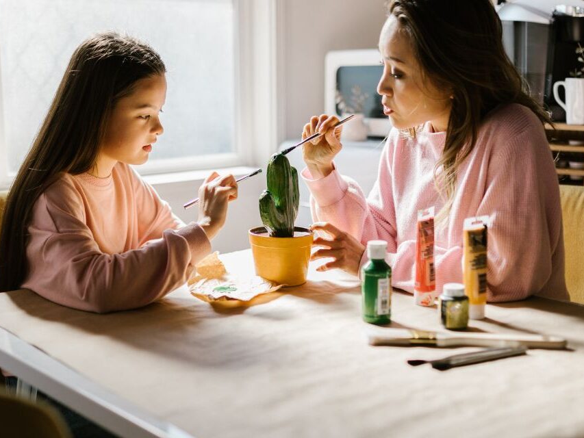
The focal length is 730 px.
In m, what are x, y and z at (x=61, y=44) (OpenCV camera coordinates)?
(-0.77, -0.58, 2.44)

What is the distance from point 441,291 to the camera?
1239 millimetres

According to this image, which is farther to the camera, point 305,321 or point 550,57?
point 550,57

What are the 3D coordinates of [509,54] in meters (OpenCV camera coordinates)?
(0.69, -0.52, 2.34)

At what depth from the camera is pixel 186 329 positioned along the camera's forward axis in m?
1.09

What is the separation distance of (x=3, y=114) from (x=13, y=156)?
142mm

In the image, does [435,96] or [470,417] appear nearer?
[470,417]

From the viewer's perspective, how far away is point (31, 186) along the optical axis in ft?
4.28

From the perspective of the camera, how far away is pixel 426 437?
0.75 metres

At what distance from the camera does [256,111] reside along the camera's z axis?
2997mm

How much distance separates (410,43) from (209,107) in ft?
5.51

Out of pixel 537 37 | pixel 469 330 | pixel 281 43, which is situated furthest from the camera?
pixel 281 43

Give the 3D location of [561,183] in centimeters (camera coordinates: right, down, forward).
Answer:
(86, -11, 234)

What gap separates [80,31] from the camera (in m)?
2.48

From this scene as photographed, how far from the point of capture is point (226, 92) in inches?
116

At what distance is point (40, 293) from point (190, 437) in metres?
0.60

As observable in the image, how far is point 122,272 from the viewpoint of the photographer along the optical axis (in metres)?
1.17

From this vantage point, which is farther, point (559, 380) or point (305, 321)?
point (305, 321)

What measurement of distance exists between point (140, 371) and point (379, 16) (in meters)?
2.50

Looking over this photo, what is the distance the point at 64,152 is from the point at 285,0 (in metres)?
1.72

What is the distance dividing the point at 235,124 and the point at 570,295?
1741 millimetres

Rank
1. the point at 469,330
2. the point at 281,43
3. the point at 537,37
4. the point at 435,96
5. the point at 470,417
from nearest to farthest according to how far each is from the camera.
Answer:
the point at 470,417 → the point at 469,330 → the point at 435,96 → the point at 537,37 → the point at 281,43

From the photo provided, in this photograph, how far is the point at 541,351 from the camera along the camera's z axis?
998 mm
